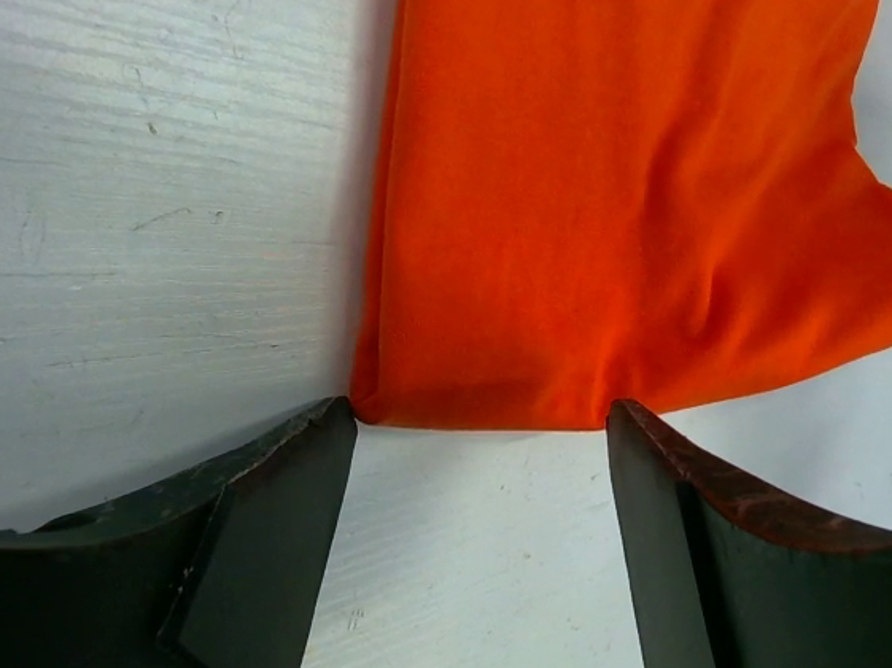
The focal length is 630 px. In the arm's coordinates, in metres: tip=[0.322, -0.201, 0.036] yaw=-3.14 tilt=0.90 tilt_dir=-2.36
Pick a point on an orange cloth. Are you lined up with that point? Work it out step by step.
Orange cloth: at (630, 204)
Spot straight below the gripper: (446, 398)
Gap right in the image ~ 0.071 m
Gap up in the image ~ 0.045 m
Image right, in the arm's axes = (cos(yaw), sin(yaw)) = (cos(-3.14), sin(-3.14)) = (-1.000, -0.002)
Image up, in the arm's axes = (-sin(yaw), cos(yaw)) = (0.002, -1.000)
Move = gap right * image right + gap up * image up = 0.071 * (-1.000, -0.002) + 0.045 * (0.002, -1.000) = (-0.071, -0.045) m
Goal = tip + move = (0.322, -0.201) + (-0.071, -0.045) = (0.251, -0.246) m
Length of the move = sqrt((-0.071)**2 + (-0.045)**2) = 0.084 m
Lined up (within 0.02 m)? 0.084 >= 0.02, so no
